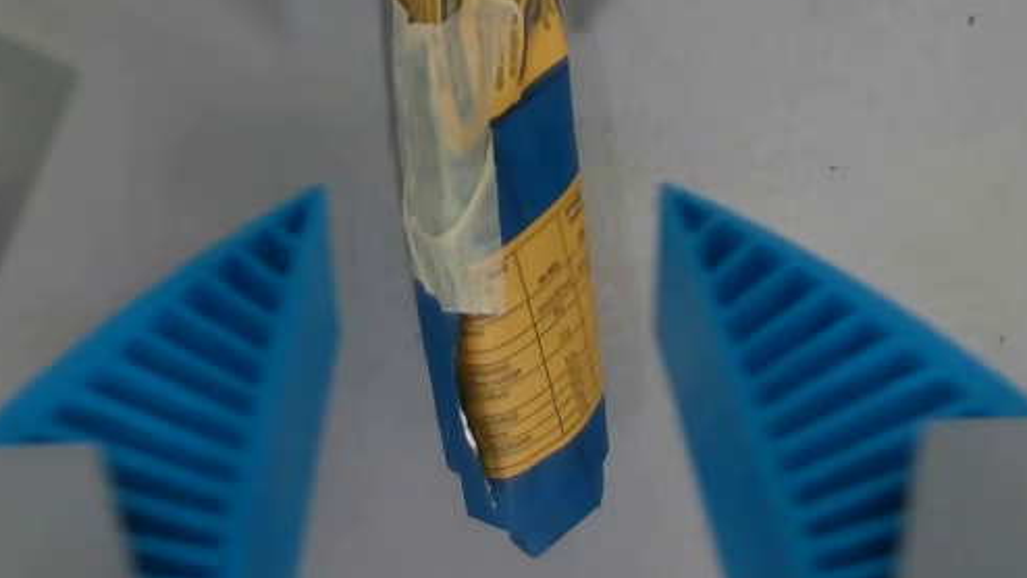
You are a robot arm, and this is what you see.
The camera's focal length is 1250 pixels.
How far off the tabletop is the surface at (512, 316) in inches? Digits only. 1.3
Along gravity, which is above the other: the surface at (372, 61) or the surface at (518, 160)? surface at (518, 160)
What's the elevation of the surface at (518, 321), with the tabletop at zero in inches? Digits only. 1.3
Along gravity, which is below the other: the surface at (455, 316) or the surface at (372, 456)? surface at (372, 456)
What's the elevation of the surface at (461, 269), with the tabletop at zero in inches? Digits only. 1.4
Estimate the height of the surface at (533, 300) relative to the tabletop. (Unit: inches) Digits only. 1.2
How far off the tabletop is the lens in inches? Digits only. 9.1
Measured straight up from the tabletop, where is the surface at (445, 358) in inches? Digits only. 1.2
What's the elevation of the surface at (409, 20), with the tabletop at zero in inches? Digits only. 1.1
